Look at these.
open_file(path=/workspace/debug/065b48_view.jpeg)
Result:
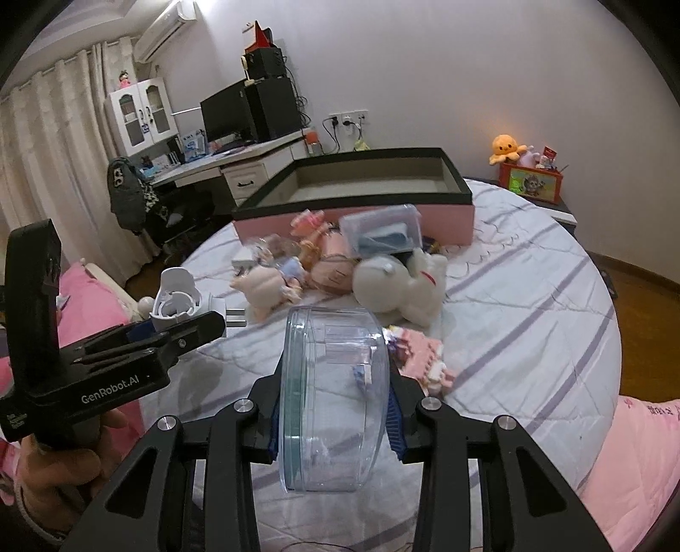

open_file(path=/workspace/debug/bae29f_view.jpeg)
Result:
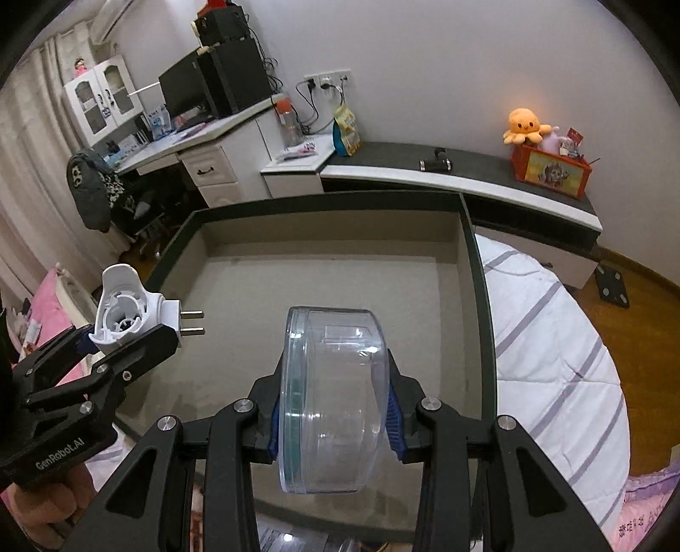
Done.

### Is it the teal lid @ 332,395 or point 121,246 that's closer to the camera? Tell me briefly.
The teal lid @ 332,395 is in front.

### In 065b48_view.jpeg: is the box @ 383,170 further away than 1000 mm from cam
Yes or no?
no

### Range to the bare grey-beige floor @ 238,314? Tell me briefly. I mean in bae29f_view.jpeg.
Maybe 226 mm.

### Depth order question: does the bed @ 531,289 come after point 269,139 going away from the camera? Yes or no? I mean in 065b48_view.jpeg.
no

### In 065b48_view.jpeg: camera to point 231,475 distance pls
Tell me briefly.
Point 231,475 sits about 48 mm away.

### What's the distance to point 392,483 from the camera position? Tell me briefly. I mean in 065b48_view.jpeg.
Roughly 111 mm.

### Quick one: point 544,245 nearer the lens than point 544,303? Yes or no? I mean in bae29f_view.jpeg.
no

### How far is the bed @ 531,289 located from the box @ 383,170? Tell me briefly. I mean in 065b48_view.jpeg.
Approximately 342 mm.

